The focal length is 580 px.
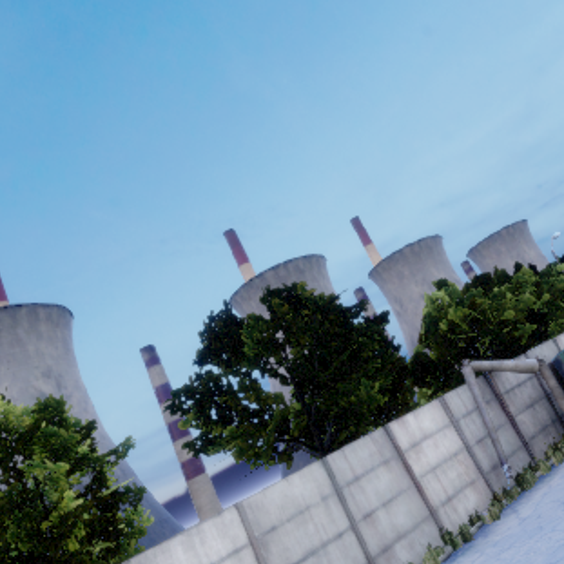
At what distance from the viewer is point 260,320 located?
21.7 metres

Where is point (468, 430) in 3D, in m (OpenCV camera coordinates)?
(6.58, 5.10, 19.93)

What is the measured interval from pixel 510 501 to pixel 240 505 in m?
8.82

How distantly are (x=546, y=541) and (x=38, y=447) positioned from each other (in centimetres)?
1196

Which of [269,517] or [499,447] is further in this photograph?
[499,447]

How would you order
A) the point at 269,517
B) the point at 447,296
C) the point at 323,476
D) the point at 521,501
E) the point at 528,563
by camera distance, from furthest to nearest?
1. the point at 447,296
2. the point at 521,501
3. the point at 323,476
4. the point at 269,517
5. the point at 528,563

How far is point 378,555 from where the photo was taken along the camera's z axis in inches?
625

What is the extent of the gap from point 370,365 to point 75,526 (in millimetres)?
11522

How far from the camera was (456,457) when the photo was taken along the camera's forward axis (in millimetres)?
19083

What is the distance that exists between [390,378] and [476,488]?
582 cm

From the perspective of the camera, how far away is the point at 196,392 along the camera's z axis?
1937cm

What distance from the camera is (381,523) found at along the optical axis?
16440mm

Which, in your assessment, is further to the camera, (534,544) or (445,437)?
(445,437)

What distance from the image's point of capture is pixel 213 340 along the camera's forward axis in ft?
73.7

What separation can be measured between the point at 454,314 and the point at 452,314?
106 mm

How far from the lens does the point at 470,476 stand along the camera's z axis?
18985mm

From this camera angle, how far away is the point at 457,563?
14823mm

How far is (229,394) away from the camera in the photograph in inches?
791

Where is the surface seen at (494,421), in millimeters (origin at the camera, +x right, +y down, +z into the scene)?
(7832, 5039, 20842)

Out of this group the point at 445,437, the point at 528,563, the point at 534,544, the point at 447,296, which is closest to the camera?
the point at 528,563

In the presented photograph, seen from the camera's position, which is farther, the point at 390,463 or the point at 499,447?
the point at 499,447

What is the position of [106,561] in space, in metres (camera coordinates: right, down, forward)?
(-3.89, 6.32, 14.15)

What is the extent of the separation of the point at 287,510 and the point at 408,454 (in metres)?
4.88
